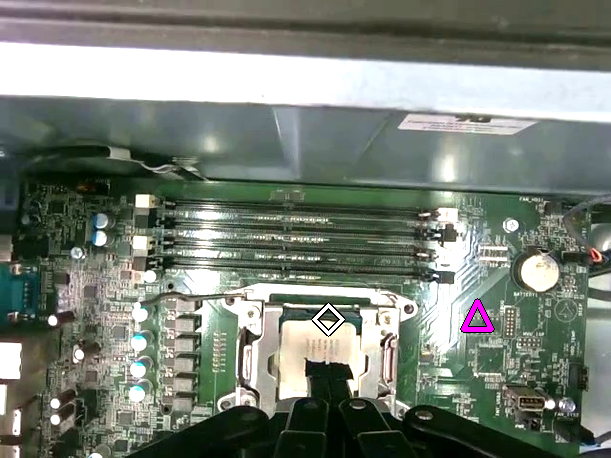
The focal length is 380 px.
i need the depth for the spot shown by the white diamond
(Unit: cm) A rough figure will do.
19 centimetres
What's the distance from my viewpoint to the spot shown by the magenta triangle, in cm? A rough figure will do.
20 centimetres
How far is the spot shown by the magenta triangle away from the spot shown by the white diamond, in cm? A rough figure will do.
8 centimetres
